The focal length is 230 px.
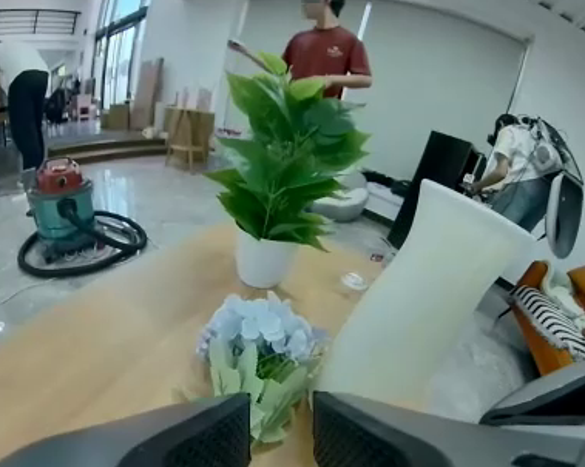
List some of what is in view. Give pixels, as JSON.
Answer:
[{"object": "red shirt", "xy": [328, 42]}]

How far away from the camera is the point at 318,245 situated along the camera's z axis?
0.321 metres

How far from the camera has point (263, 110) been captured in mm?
281

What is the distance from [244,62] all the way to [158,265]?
12.124 ft

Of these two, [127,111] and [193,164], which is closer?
[193,164]

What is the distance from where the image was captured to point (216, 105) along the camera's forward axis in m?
3.251

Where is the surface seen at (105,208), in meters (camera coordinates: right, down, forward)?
(-1.341, -0.229, 1.441)

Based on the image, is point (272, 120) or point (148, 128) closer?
point (272, 120)

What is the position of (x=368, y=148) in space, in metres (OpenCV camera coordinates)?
(0.876, -1.010, 2.680)

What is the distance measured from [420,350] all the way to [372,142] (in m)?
2.876

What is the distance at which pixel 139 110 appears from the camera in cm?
359.3

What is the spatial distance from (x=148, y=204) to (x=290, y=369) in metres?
1.887

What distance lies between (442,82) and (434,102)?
243 millimetres

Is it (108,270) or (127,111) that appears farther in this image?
(127,111)

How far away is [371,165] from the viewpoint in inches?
106.72

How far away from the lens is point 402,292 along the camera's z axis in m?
0.139

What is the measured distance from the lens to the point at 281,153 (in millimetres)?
297

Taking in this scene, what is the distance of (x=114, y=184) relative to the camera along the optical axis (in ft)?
6.215
